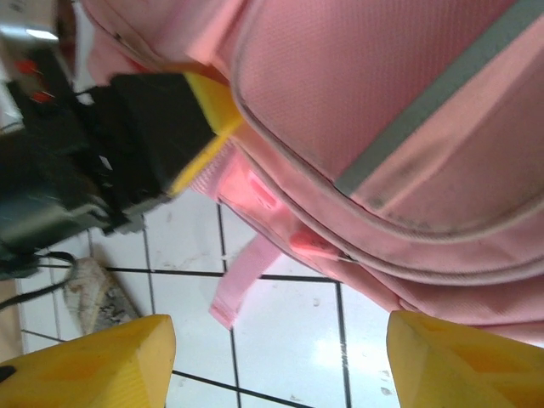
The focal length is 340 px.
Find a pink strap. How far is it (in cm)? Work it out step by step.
Position in the image: (259, 254)
Opposite edges: (227, 270), (251, 286)
Size in the image = sqrt((251 - 227)**2 + (286 - 270)**2) = 29 px
True size ~ 2.4 cm
Depth = focal length * true size / size in the image = 340 * 2.4 / 29 = 28.1 cm
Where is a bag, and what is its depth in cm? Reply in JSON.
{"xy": [384, 157], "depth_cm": 13.2}
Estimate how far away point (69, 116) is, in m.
0.12
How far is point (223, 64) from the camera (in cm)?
17.9
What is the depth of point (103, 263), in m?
0.38
